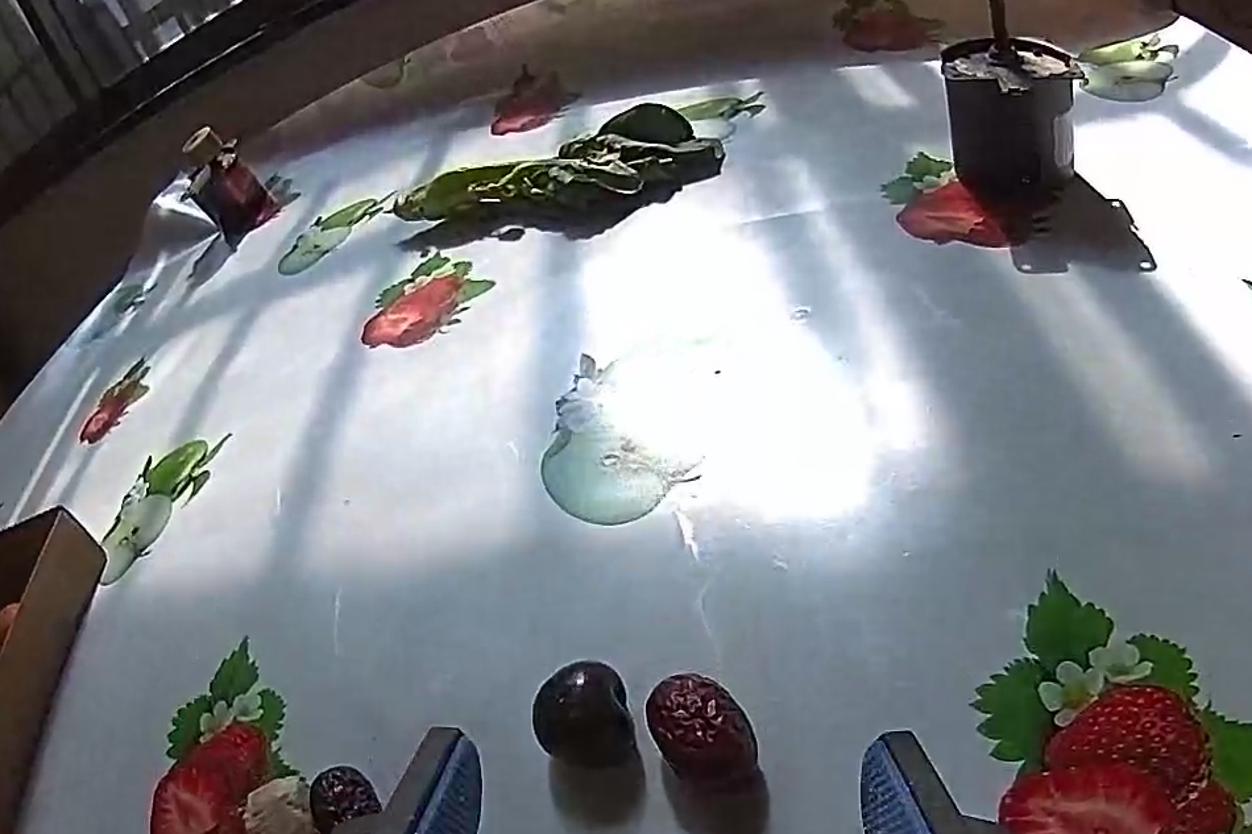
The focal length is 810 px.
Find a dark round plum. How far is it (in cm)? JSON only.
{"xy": [580, 708], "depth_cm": 18.9}
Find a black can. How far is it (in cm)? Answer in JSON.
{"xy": [1011, 119], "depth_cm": 27.9}
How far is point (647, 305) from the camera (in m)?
0.321
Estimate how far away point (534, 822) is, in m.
0.193
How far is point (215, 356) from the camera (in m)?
0.433
